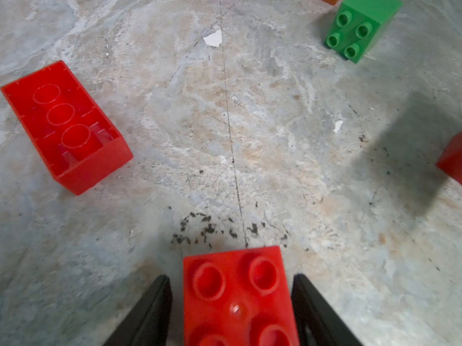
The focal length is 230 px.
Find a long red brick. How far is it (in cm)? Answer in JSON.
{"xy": [65, 127], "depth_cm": 11.3}
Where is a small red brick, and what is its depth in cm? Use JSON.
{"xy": [237, 298], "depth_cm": 6.7}
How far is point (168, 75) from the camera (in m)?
0.157
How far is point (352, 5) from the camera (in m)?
0.163
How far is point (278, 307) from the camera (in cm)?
6.7
